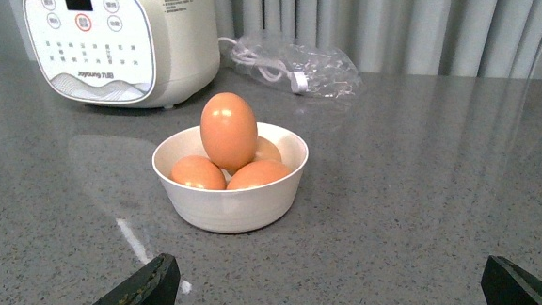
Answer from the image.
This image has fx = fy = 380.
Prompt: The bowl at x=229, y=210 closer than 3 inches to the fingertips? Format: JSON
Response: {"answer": false}

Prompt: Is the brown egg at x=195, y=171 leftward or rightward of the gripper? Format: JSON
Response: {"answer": "left"}

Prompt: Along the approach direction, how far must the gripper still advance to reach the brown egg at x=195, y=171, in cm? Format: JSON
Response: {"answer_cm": 16.4}

